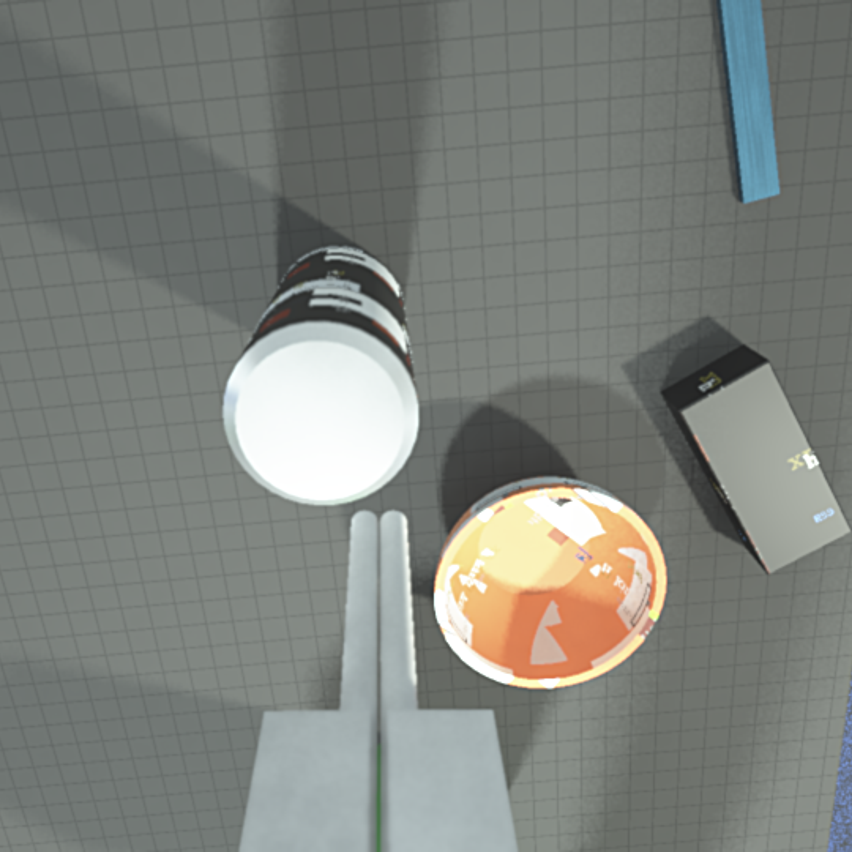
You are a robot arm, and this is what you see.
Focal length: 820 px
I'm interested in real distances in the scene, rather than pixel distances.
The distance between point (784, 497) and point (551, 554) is 10.3 cm.
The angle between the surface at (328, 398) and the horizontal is 0 degrees.
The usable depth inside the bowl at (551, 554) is 3.8 cm.
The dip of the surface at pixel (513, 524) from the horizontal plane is 0 degrees.
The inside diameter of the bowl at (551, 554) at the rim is 8.9 cm.
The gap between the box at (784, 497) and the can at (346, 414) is 11.7 cm.
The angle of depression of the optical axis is 69 degrees.
